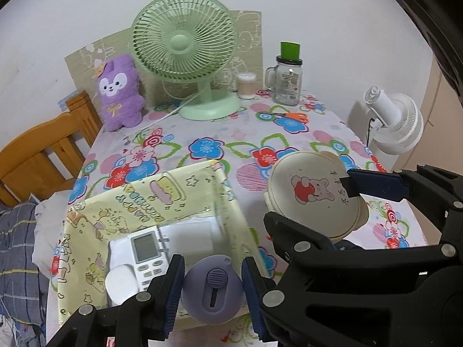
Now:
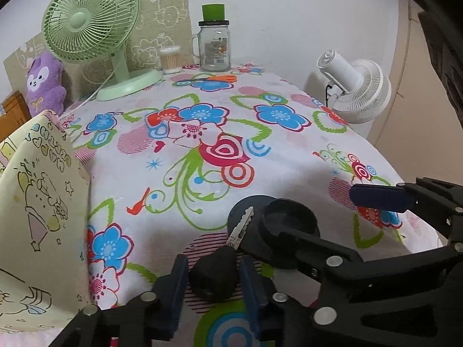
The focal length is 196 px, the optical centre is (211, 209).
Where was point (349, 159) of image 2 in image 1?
[386, 207]
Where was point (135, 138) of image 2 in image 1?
[251, 176]
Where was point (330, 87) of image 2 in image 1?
[373, 120]
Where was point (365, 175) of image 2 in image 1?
[394, 220]
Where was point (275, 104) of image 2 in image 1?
[341, 155]
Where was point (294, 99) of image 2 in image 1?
[352, 148]
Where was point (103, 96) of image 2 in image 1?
[187, 114]
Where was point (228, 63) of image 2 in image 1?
[298, 99]
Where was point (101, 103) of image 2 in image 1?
[189, 122]
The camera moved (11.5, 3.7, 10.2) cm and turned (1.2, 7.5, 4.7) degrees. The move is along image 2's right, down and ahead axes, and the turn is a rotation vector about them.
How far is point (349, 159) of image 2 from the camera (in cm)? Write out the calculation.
Same point in image 1: (386, 207)
Lens distortion: too large to triangulate
Depth by eye ≈ 18.5 cm
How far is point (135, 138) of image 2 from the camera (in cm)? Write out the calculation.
Same point in image 1: (251, 176)
Lens distortion: too large to triangulate
Depth by eye ≈ 22.3 cm
